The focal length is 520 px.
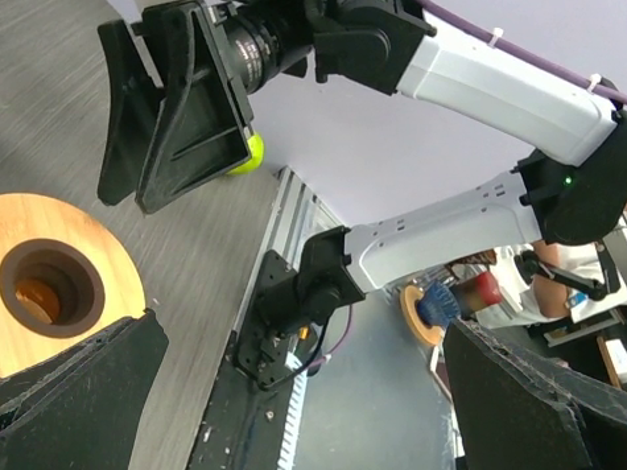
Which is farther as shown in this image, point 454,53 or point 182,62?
point 454,53

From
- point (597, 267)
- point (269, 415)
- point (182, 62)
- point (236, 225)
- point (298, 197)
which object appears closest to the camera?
point (182, 62)

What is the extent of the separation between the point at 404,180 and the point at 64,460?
0.824 metres

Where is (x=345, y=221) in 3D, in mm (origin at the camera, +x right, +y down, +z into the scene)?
(58, -25, 953)

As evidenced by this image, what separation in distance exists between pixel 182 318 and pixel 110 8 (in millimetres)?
443

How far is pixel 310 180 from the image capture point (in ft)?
2.969

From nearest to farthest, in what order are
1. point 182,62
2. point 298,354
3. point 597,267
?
point 182,62
point 298,354
point 597,267

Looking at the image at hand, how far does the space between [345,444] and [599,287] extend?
1098mm

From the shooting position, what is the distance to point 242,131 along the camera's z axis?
345 millimetres

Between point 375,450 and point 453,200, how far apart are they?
0.379m

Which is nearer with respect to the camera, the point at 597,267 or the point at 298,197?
the point at 298,197

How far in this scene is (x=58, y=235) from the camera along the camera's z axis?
30.7cm

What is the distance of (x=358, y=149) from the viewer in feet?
2.801

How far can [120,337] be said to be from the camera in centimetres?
12.3

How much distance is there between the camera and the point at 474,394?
0.123 metres

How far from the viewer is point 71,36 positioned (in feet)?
2.024

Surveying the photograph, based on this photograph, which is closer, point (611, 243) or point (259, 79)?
point (259, 79)

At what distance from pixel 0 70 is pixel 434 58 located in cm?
41.6

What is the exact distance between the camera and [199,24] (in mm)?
304

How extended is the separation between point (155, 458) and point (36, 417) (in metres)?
0.407

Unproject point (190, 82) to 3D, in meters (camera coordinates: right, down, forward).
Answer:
(-0.073, -0.090, 0.311)

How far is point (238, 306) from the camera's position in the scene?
0.623 metres

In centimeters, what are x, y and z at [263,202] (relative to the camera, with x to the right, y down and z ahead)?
(-7.5, -4.7, 77.7)
